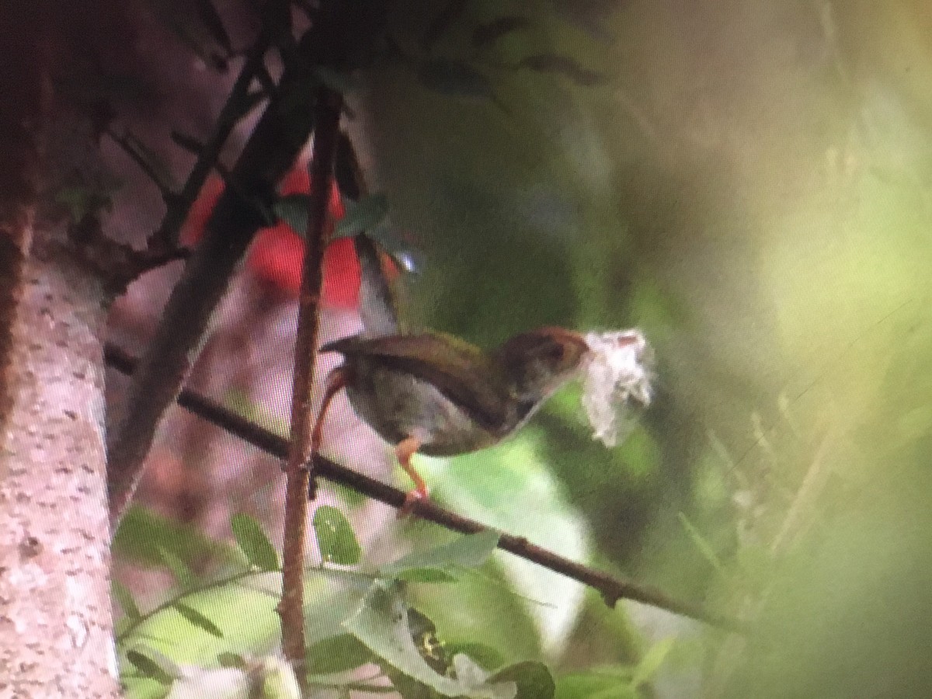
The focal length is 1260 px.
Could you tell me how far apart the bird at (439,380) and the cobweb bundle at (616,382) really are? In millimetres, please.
~55 mm
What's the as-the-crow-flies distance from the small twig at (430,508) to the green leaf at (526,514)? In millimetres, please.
~30 mm
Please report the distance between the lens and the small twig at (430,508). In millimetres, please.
~380 mm
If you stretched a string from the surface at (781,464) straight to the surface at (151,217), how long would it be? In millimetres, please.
~206 mm
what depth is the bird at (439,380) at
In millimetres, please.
~375 mm
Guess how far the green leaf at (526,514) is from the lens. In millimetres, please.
~386 mm
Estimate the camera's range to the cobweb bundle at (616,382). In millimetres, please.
~388 mm
